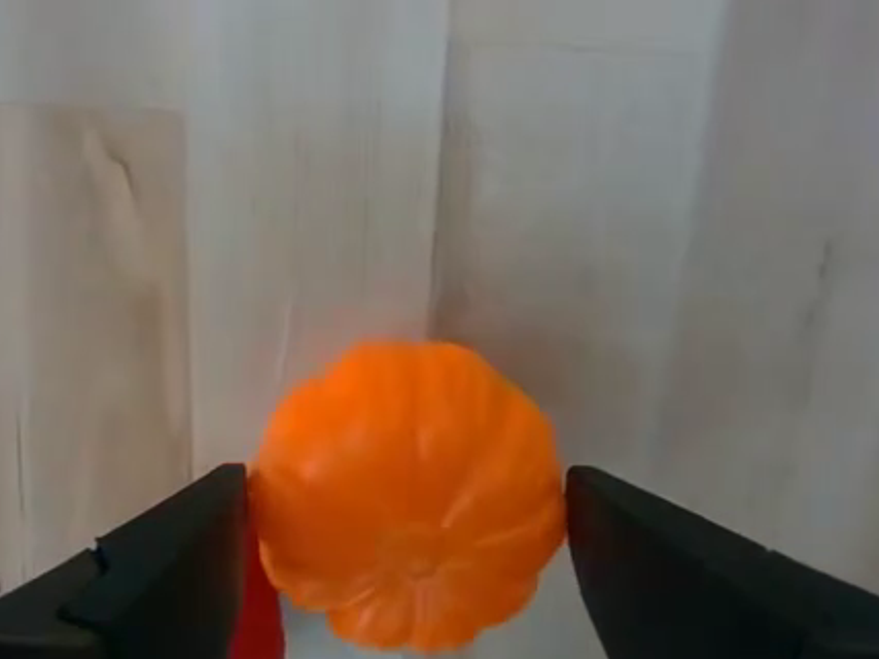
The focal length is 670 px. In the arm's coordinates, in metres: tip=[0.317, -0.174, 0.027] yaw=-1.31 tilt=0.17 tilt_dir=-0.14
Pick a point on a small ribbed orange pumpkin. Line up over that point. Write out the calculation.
Small ribbed orange pumpkin: pixel (404, 495)
Going straight down, the gripper lands at: (409, 493)
Offset right in the picture: about -0.003 m
Offset up in the picture: about 0.004 m
Picture right, in the arm's axes = (cos(yaw), sin(yaw)) = (cos(-1.31), sin(-1.31)) = (0.258, -0.966)
Picture up, in the arm's axes = (-sin(yaw), cos(yaw)) = (0.966, 0.258)
Move = offset right * picture right + offset up * picture up = -0.003 * (0.258, -0.966) + 0.004 * (0.966, 0.258) = (0.003, 0.004) m
Goal = tip + move = (0.317, -0.174) + (0.003, 0.004) = (0.320, -0.170) m
Length of the move = sqrt(0.003^2 + 0.004^2) = 0.005 m
Already lined up (within 0.02 m)? 0.005 < 0.02, so yes
